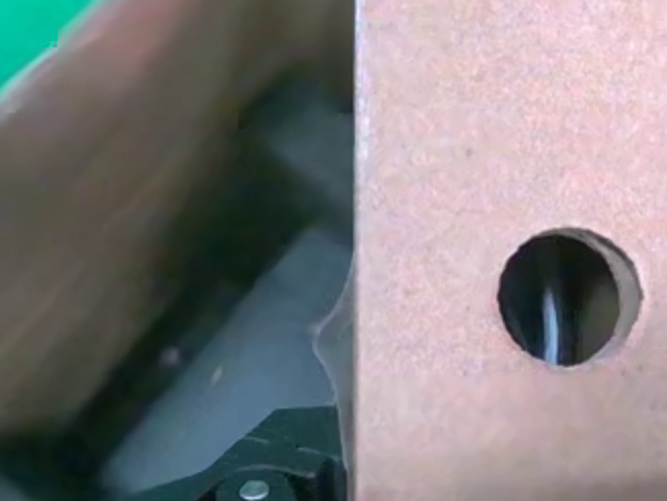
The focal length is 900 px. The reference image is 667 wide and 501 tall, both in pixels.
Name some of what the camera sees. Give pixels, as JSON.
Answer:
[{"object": "box", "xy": [534, 118]}]

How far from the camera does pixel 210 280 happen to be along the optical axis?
501 mm

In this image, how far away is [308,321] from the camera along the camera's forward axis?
506mm

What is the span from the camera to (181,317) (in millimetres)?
500

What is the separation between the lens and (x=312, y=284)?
1.665 ft
